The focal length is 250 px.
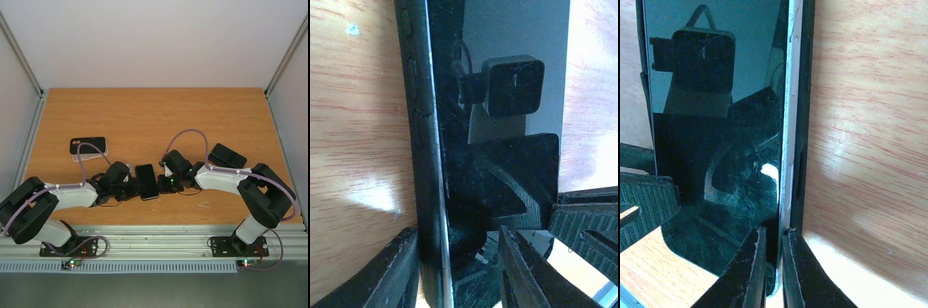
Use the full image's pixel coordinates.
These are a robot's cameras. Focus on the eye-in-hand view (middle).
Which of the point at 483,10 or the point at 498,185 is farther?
the point at 498,185

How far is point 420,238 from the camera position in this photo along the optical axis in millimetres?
95

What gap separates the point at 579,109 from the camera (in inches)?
6.62

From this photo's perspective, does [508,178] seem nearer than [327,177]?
No

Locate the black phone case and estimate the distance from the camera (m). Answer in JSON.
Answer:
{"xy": [415, 128], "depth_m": 0.083}

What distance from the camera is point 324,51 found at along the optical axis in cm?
6.6

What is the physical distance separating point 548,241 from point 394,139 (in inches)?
4.01

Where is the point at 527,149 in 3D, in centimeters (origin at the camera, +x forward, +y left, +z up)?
(10.9, -2.7, 0.2)

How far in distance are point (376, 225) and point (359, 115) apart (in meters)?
0.038

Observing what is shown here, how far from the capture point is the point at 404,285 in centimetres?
7.9

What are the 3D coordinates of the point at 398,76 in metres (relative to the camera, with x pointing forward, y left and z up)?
(0.081, 0.021, 0.025)

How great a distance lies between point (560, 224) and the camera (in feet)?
0.403

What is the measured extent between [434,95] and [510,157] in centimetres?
4.4

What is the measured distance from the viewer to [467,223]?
0.094 meters

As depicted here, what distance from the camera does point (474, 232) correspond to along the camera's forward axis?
97mm

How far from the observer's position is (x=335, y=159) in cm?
7.3

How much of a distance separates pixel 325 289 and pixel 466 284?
0.050m

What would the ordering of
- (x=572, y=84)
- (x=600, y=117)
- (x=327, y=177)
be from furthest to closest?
(x=600, y=117), (x=572, y=84), (x=327, y=177)
